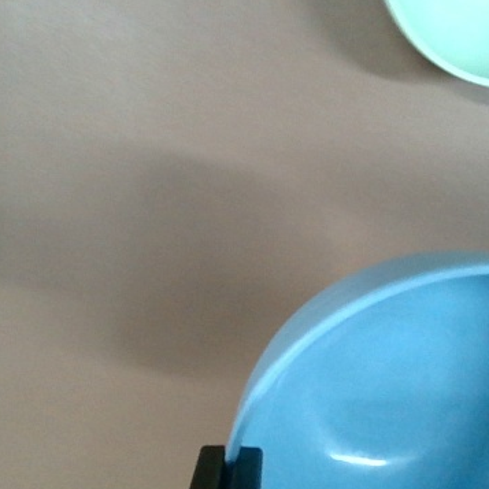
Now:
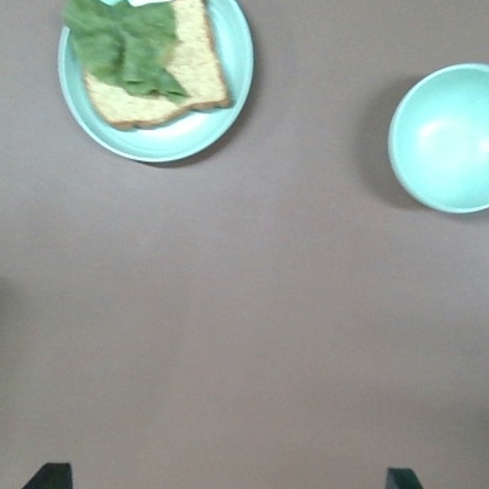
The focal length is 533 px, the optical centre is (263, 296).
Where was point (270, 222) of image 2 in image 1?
[132, 100]
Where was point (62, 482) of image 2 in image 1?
on the gripper
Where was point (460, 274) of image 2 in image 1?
[479, 203]
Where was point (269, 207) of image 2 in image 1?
[128, 69]
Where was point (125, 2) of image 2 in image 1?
out of view
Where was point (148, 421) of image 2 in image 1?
out of view
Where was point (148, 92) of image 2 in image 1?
out of view
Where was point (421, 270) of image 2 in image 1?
[410, 195]
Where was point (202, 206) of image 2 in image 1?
out of view
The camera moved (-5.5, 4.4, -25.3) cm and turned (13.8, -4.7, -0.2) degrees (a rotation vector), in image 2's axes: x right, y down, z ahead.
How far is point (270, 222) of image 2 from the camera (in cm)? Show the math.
In image 1: (132, 100)
Lens distortion: small
Without the rotation = (132, 100) rotated by (-13.8, 4.7, 0.2) degrees = (184, 238)
Disparity in x = 184 - 270 = -86 px
Pixels from centre = 184 - 263 = -79 px
Depth = (focal length × move right - pixels from centre × move ahead) / disparity = (533 × (-5.5) - (-79) × (-25.3)) / (-86) = (-2931.5 - 1998.7) / (-86) = -4930.2 / (-86) = 57.3 cm
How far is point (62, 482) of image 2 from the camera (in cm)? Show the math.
In image 1: it moves with the camera, so can't triangulate
Estimated depth ≈ 14.4 cm
